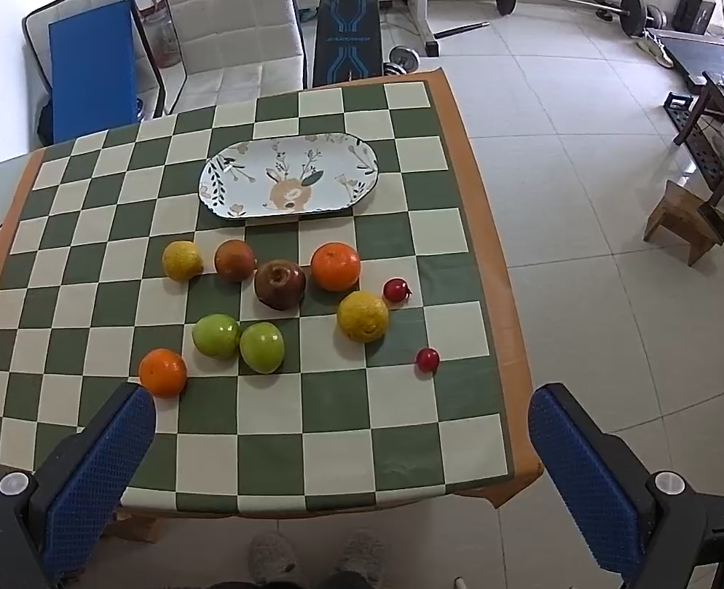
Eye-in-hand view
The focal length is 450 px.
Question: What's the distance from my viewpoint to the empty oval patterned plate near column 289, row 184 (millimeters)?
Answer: 642 mm or so.

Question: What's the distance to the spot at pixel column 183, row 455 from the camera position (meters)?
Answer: 0.48 m, roughly.

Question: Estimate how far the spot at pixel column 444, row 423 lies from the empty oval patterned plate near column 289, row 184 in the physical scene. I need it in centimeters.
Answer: 40 cm

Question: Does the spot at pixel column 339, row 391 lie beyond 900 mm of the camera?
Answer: No.

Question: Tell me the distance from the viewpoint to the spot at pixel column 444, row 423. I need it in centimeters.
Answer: 49 cm or so.

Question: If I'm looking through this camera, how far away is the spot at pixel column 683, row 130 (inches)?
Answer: The depth is 61 in.

